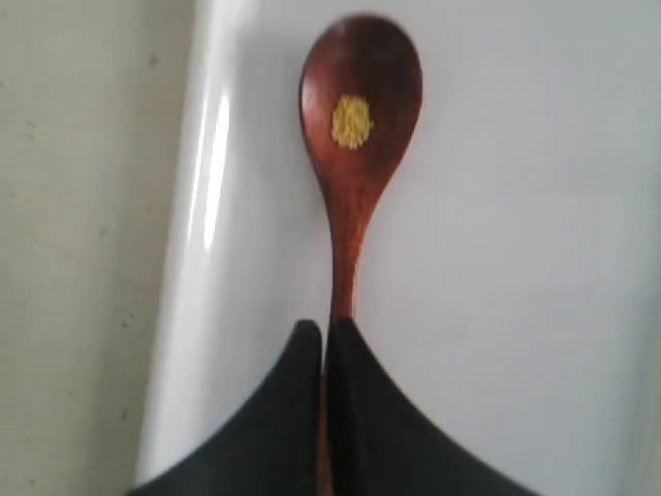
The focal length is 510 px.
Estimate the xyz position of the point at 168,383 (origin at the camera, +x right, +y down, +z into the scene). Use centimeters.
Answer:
(-5.9, 5.8, 18.8)

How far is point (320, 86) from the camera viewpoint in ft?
0.572

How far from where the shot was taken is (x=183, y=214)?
18.4 cm

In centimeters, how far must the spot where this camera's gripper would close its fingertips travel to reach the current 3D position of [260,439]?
5.0

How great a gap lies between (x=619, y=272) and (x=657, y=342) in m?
0.029

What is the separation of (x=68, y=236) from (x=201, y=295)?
55 mm

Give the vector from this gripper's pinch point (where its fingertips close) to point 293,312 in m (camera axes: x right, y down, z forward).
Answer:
(-0.013, 0.000, 0.069)

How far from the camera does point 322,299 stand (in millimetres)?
189

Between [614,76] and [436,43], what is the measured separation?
64 mm

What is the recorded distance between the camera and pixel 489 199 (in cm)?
18.7

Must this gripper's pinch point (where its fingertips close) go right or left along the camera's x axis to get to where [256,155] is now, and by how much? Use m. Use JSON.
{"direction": "left", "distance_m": 0.026}

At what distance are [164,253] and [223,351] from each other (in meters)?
0.043

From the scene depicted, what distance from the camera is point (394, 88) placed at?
0.568ft

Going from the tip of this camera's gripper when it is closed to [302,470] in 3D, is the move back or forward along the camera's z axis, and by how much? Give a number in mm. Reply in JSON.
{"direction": "back", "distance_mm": 57}

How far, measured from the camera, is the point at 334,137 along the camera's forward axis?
0.180 metres

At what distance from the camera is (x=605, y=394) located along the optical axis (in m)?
0.187

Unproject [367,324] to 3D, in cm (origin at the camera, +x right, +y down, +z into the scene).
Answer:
(1.4, 3.7, 18.9)

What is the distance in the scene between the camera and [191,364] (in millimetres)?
189

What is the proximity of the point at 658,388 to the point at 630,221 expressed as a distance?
0.061 m

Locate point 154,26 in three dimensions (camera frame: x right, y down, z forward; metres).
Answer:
(-0.064, -0.073, 0.187)

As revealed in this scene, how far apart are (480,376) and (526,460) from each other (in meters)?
0.034

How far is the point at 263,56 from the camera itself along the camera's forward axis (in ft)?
0.606
